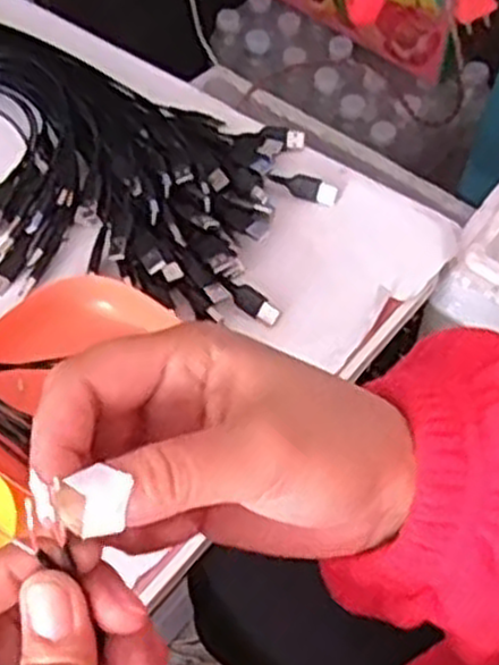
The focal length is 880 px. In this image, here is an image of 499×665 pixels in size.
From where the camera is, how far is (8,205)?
2.045ft

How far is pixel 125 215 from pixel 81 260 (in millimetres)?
42

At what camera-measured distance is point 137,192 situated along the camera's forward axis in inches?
23.49

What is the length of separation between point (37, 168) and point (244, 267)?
0.593 ft

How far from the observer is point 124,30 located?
3.407 feet

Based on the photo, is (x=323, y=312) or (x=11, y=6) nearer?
(x=323, y=312)

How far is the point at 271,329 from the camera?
1.871ft

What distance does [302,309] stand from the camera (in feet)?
1.88

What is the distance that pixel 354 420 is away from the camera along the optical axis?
0.894ft

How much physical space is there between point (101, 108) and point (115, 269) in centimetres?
14.1

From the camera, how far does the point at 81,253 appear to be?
59.5 centimetres

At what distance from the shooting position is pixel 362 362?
561mm

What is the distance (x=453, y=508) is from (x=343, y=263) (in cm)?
34.1

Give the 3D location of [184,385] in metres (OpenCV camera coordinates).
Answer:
(-0.020, 0.016, 0.267)

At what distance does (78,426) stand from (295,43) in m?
1.01

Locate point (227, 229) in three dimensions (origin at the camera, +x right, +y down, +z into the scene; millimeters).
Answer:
(-15, -67, 589)

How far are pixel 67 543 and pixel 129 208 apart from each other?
379mm

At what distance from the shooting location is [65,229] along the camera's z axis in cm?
61.3

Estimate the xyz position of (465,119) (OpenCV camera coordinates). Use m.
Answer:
(0.282, -0.275, 1.172)
